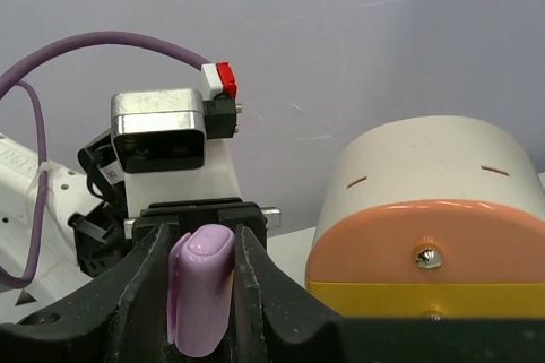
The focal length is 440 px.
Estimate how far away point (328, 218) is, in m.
0.407
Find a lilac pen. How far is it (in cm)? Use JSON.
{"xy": [202, 257], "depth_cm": 13.1}
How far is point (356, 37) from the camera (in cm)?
65.5
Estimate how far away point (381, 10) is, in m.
0.635
